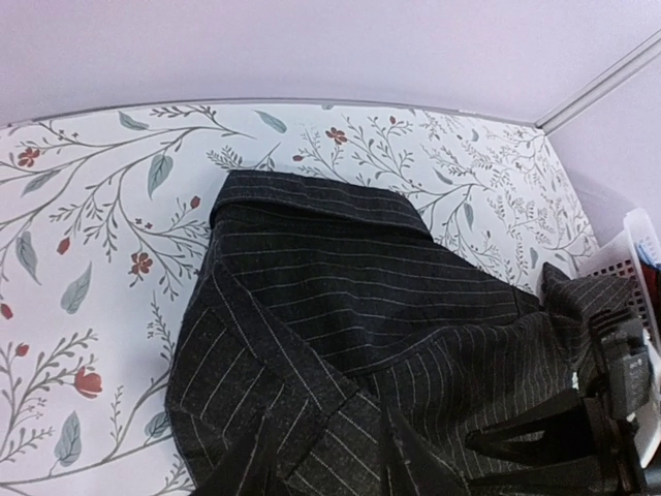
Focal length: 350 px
> Determine the axial distance between the fingertips and the cloth near (328, 312). Round it.
0.10m
